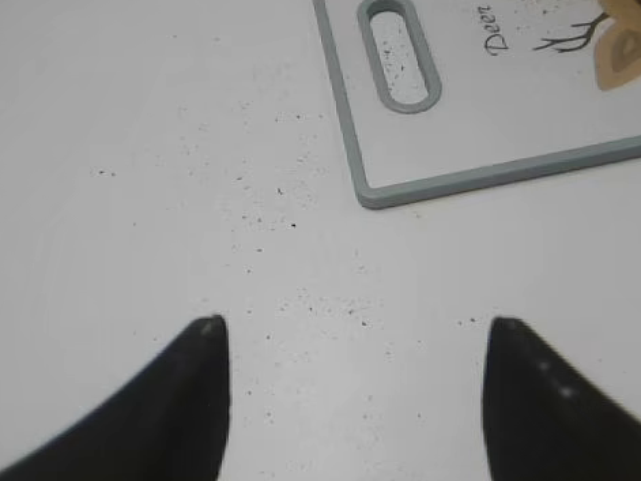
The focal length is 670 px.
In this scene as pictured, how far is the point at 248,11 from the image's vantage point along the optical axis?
1.560 ft

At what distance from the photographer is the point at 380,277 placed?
0.363 m

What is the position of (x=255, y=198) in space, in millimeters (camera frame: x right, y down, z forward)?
(-39, -25, 398)

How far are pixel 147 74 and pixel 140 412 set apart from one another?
0.406 m

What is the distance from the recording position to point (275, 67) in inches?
17.58

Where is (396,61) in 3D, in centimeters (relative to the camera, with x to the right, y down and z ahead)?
(5.0, -11.7, 43.1)

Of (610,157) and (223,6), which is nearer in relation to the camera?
(610,157)

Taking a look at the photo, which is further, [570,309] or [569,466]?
[570,309]

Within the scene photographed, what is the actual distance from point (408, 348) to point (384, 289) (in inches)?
1.36

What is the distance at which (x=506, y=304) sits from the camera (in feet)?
1.136

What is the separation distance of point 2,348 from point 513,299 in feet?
0.896

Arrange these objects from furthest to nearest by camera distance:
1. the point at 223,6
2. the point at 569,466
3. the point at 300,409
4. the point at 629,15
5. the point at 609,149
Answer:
the point at 223,6 > the point at 629,15 > the point at 609,149 > the point at 300,409 > the point at 569,466

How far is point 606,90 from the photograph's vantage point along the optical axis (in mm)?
395

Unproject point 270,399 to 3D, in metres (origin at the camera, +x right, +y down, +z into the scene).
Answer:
(-0.025, 0.078, 0.340)

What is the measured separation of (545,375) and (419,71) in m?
0.354

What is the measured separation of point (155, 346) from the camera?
36.1 centimetres

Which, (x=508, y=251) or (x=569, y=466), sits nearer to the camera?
(x=569, y=466)

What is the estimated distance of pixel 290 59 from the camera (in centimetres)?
44.8

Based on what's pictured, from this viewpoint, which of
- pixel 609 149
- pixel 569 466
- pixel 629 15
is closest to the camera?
pixel 569 466

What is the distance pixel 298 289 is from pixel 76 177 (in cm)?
16.5

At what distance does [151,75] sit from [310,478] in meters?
0.284

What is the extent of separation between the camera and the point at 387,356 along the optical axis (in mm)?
342

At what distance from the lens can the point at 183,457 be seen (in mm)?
96
